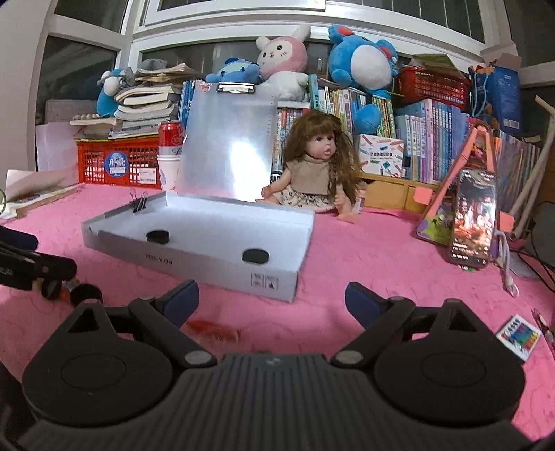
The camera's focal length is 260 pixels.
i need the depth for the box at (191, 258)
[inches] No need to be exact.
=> 10 inches
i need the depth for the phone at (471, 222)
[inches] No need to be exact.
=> 13 inches
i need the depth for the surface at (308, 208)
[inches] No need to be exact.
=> 22 inches
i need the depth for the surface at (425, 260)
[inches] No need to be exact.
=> 14 inches
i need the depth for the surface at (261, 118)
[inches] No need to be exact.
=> 24 inches
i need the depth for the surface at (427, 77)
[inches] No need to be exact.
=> 21 inches
